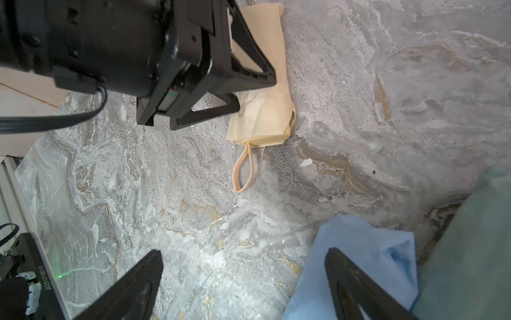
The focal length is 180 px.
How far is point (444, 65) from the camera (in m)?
0.174
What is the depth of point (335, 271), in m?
0.084
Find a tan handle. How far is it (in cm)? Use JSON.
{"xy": [247, 152], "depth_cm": 21.5}
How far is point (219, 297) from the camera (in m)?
0.187
